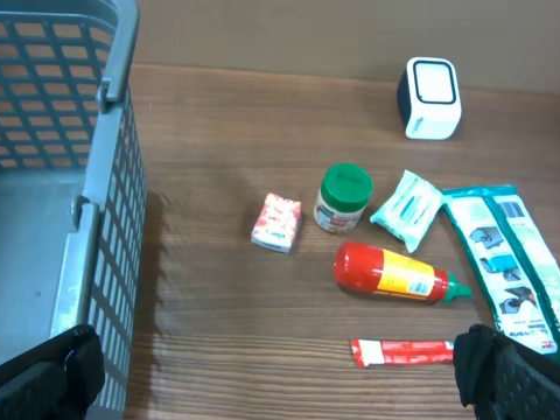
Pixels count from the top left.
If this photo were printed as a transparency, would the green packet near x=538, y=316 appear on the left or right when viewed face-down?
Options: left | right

left

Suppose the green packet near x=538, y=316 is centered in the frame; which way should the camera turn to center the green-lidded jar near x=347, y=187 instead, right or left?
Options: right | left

left

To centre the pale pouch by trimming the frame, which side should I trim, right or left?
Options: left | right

left

